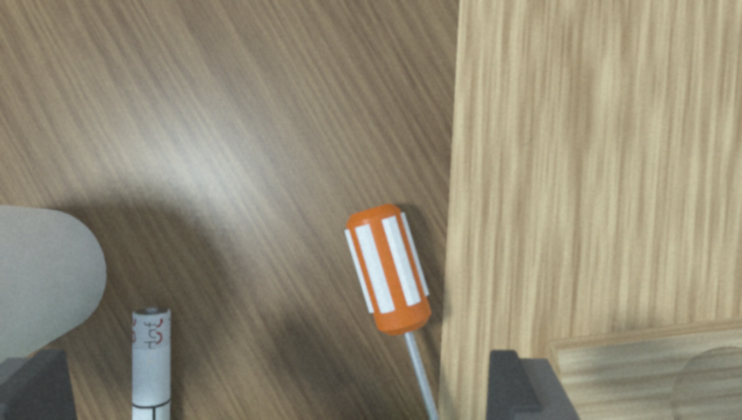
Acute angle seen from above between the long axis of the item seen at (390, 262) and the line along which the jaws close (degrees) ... 73 deg
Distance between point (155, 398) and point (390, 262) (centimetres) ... 11 cm
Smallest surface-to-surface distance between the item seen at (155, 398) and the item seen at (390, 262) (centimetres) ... 8 cm
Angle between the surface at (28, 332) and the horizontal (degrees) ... 84 deg
